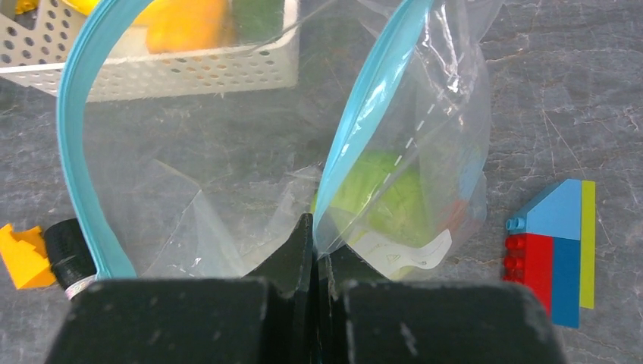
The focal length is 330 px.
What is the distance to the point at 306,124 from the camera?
328 millimetres

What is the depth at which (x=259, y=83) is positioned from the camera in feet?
1.089

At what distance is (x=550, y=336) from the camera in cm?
3.1

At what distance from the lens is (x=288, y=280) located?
0.076m

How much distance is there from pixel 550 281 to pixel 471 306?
0.269 m

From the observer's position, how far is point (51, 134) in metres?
0.369

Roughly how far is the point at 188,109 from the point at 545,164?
353 millimetres

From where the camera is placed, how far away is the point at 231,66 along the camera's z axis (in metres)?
0.302

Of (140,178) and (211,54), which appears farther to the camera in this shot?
(140,178)

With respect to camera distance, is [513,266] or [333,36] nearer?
[513,266]

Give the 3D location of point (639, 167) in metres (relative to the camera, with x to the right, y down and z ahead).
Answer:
(0.274, -0.014, 0.279)

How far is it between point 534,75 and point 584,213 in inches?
5.45

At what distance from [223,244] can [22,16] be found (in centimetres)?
34.7

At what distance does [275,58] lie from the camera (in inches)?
11.44

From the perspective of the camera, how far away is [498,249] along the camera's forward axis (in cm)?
28.1

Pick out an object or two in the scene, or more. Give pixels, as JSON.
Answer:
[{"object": "green cabbage", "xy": [384, 199]}, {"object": "light-blue zipper", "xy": [71, 152]}, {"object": "white label", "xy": [409, 253]}]

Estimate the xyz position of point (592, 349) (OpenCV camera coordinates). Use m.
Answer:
(0.215, 0.131, 0.256)

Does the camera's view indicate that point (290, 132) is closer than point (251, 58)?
No
